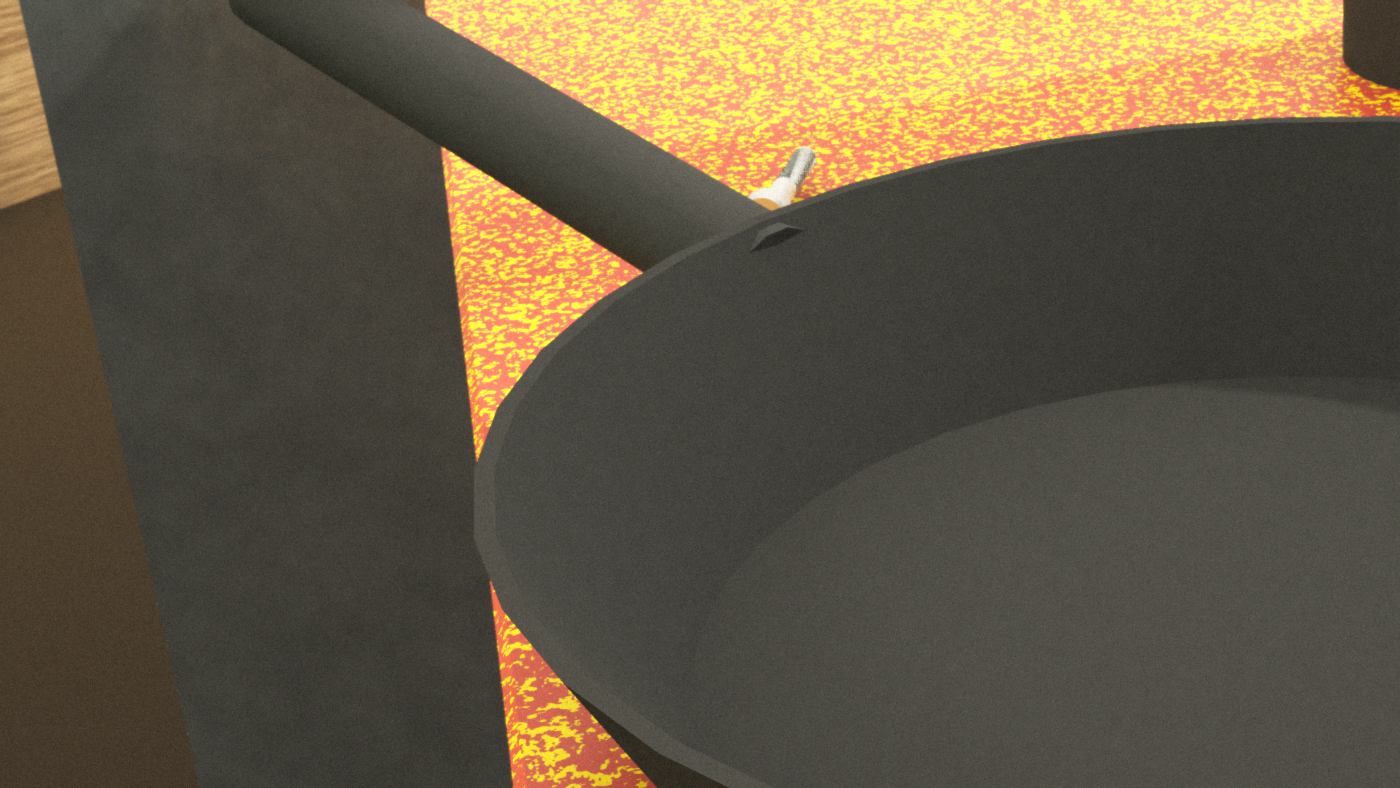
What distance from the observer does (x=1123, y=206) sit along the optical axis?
17.23 inches

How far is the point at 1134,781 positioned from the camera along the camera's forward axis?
0.32 m

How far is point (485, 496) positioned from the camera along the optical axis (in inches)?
13.00

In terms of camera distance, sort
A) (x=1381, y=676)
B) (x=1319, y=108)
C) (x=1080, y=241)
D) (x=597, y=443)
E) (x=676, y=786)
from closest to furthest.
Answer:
(x=676, y=786)
(x=1381, y=676)
(x=597, y=443)
(x=1080, y=241)
(x=1319, y=108)

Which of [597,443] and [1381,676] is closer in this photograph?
[1381,676]

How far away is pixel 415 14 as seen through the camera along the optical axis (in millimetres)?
491

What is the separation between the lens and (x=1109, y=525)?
38.8 centimetres

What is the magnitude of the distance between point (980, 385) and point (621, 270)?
121mm

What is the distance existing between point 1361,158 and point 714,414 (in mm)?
133

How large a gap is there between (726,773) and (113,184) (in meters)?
1.21

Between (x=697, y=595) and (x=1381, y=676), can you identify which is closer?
(x=1381, y=676)

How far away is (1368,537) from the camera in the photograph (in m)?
0.38

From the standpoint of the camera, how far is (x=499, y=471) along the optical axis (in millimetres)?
339

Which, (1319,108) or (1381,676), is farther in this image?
(1319,108)

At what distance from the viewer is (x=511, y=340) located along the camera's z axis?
49.5 cm

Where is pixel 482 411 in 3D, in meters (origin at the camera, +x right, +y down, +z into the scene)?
(-0.043, 0.003, 0.464)

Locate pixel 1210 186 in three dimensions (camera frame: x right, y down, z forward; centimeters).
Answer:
(9.5, -3.9, 43.7)

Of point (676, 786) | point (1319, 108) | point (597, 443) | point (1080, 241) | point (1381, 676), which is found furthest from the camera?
point (1319, 108)

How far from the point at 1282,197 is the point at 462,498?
1.12 meters

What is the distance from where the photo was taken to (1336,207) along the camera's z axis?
43.2 cm

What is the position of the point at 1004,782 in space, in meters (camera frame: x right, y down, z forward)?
(0.042, 0.054, 0.325)

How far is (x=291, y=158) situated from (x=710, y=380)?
105.2 centimetres

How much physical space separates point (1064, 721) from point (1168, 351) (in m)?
0.12
